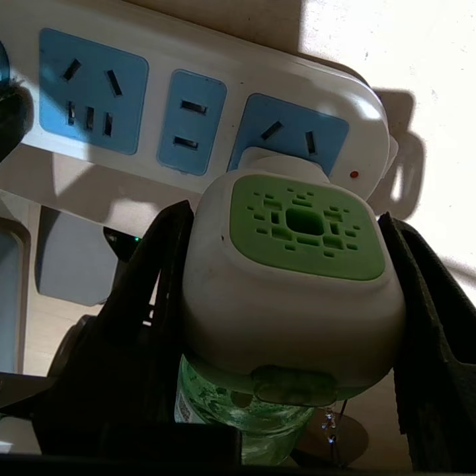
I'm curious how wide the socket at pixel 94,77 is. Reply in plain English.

0.036 meters

